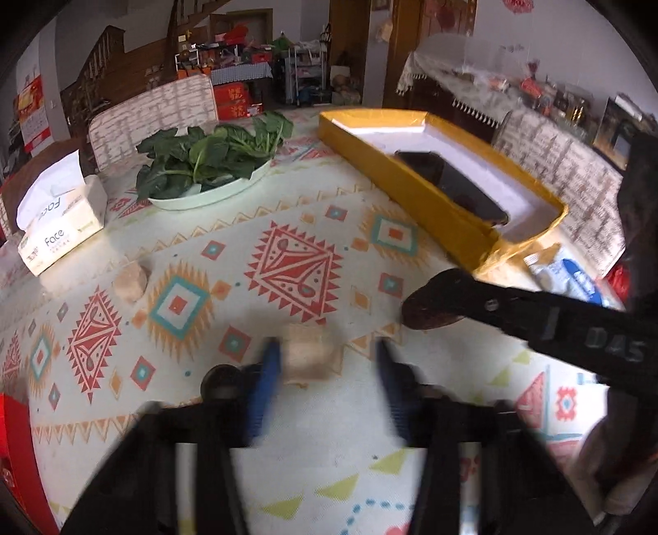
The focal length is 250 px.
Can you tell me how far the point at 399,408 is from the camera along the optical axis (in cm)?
7.3

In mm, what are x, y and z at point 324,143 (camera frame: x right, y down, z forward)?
(-5, -198, 339)

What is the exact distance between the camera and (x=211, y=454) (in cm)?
4.4

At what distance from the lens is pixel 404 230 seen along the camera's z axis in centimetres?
21.8

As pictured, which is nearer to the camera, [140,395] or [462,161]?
[140,395]

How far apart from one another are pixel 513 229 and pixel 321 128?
0.294 metres

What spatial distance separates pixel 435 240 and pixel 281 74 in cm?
398.1

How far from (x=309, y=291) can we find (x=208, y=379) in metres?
0.091

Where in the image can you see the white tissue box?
(61, 224)

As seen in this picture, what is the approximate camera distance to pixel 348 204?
23.8 cm

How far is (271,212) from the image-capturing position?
227 millimetres

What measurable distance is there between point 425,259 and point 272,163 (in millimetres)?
220

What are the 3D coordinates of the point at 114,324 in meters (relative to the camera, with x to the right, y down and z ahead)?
(-0.169, 0.037, 0.144)

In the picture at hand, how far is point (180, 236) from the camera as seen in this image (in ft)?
0.676

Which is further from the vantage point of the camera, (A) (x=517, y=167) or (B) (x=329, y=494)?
(A) (x=517, y=167)

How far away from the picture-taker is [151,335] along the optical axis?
0.470 feet

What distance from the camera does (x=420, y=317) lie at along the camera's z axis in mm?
136
